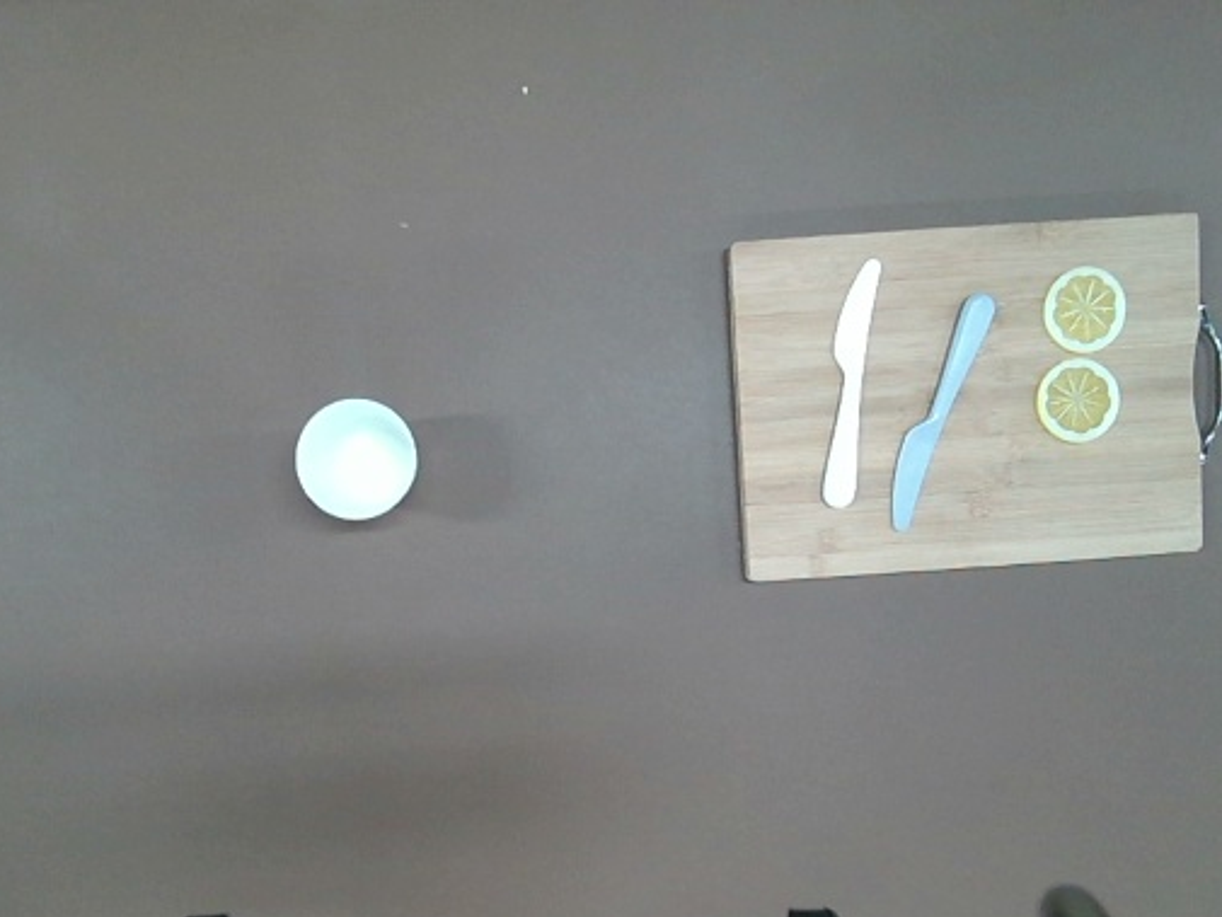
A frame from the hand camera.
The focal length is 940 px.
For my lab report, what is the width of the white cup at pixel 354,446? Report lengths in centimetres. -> Roughly 7.6 cm.
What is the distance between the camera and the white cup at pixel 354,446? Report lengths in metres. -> Roughly 0.601 m.
